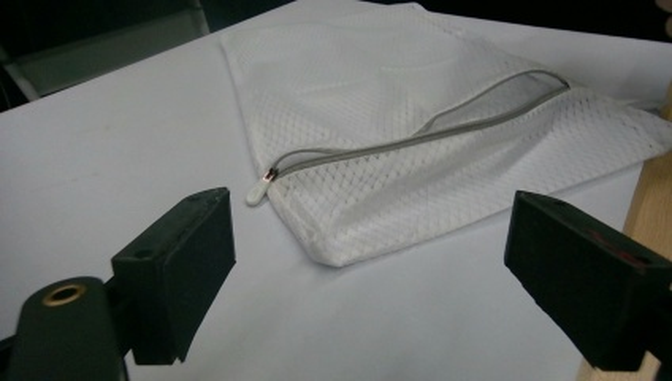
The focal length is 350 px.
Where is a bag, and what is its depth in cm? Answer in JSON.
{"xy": [406, 123], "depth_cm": 27.8}
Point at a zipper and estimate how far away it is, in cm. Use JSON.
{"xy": [332, 154], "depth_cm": 24.6}
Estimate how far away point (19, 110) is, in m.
0.349
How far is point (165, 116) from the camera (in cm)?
31.9
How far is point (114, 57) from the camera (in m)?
1.458
